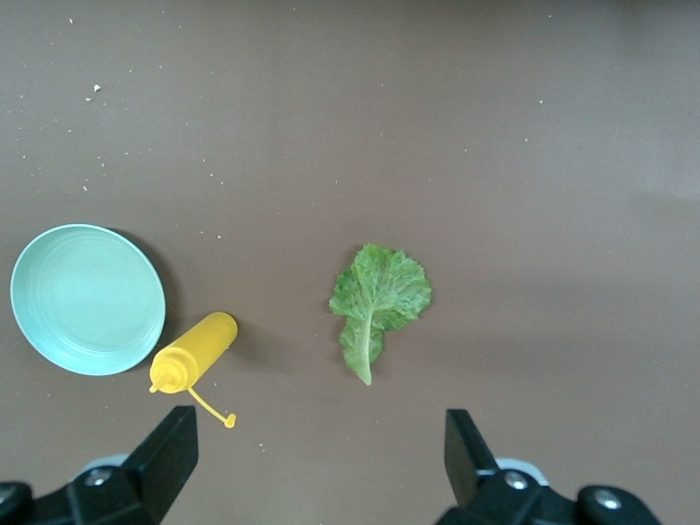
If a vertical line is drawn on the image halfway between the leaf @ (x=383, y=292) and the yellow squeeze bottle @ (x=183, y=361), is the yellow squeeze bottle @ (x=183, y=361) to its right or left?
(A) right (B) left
(B) left
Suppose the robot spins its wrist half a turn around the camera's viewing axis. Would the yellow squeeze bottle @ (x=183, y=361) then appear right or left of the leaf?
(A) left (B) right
(B) right
